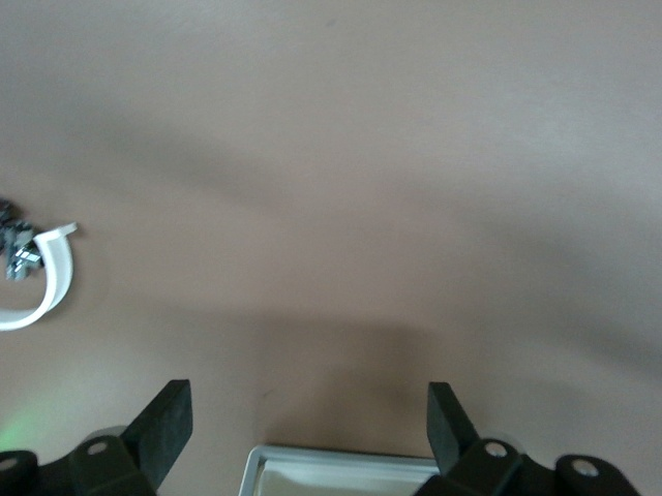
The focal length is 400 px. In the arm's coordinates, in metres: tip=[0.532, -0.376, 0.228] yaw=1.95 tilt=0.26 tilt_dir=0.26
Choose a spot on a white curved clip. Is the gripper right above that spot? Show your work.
White curved clip: pixel (52, 243)
Spot straight below the gripper: (330, 233)
Offset right in the picture ~ -0.267 m
Offset up in the picture ~ -0.002 m
Picture right, in the arm's axes = (cos(yaw), sin(yaw)) = (cos(1.95), sin(1.95)) = (-0.370, 0.929)
Picture up, in the arm's axes = (-sin(yaw), cos(yaw)) = (-0.929, -0.370)
Move = offset right * picture right + offset up * picture up = -0.267 * (-0.370, 0.929) + (-0.002) * (-0.929, -0.370) = (0.101, -0.247) m
New position = tip + move = (0.532, -0.376) + (0.101, -0.247) = (0.633, -0.623) m
Length of the move = sqrt(0.101**2 + (-0.247)**2) = 0.267 m
Lined up (within 0.02 m)? 0.267 >= 0.02, so no
